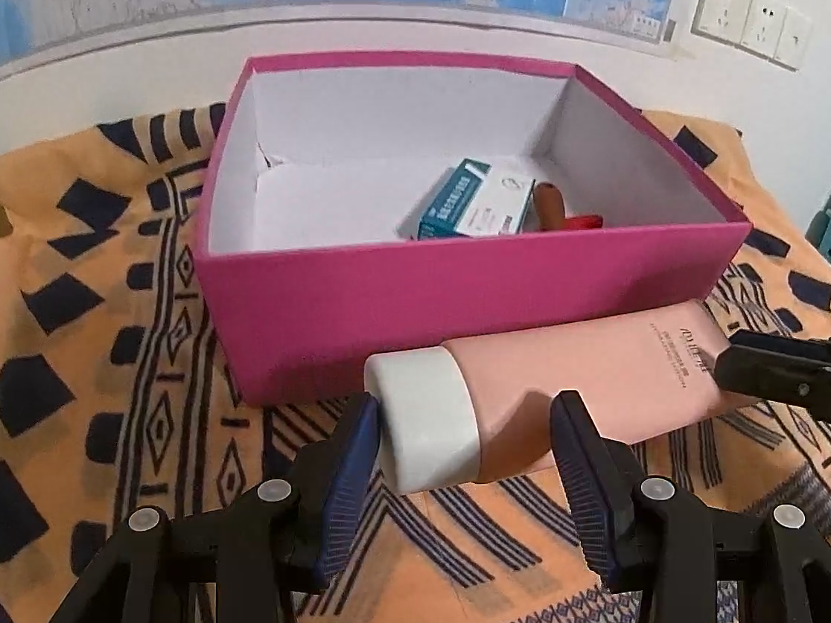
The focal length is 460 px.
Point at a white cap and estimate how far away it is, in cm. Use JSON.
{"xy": [428, 417], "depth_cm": 11.4}
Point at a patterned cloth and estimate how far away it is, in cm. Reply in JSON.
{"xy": [81, 400], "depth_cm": 19.0}
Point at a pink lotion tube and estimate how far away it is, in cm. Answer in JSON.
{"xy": [462, 404], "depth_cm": 11.9}
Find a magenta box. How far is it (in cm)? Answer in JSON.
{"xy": [333, 149], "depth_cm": 38.0}
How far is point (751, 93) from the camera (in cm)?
52.1
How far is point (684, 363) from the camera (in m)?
0.160
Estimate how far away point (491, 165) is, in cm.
38.7
